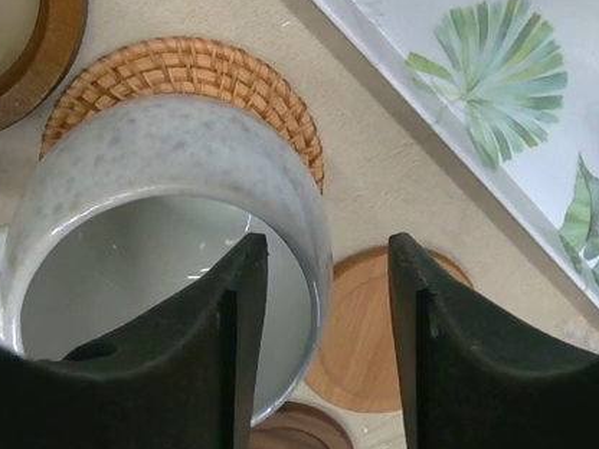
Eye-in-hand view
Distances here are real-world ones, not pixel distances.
### how far apart the spot at column 408, row 361 and the spot at column 570, row 115
17.0 centimeters.

### Camera distance of the spot at column 363, row 384?
27.7 centimeters.

### Depth of the spot at column 441, row 69 from the viewer?
21.8 centimeters.

### distance camera the spot at column 408, row 361
11.3 centimeters.

### In terms of distance to the camera, which is greater: the spot at column 388, row 64 or the spot at column 543, row 310?
The spot at column 543, row 310.

